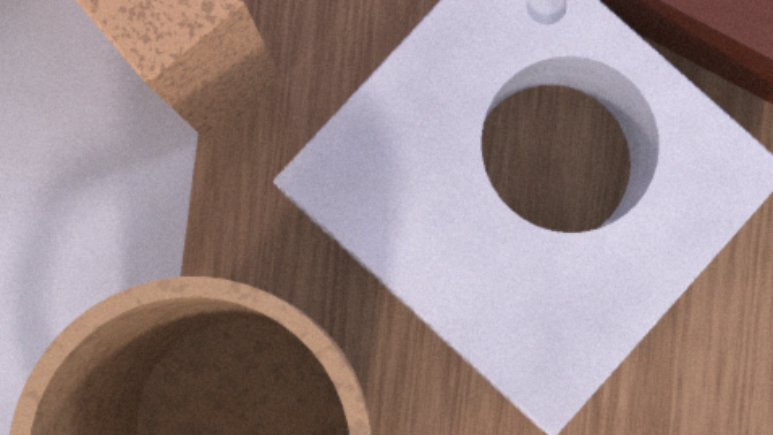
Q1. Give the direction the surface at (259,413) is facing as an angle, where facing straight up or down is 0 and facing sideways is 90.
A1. 0 deg

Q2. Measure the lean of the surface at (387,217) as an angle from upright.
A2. 90 deg

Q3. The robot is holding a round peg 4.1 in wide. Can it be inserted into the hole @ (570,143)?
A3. no

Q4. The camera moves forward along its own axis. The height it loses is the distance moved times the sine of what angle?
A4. 86 deg

